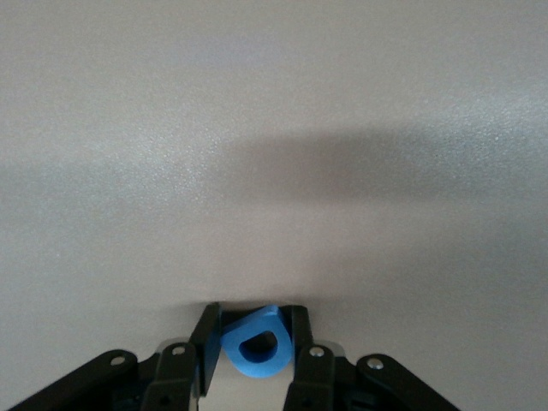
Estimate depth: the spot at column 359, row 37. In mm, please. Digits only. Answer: 137
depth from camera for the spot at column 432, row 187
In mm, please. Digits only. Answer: 149
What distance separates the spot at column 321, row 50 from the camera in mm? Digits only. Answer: 139
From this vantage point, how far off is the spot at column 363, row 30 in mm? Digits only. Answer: 136
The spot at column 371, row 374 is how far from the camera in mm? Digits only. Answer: 104
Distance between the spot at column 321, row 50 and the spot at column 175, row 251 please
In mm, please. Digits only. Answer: 112
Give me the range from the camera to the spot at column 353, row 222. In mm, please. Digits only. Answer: 153
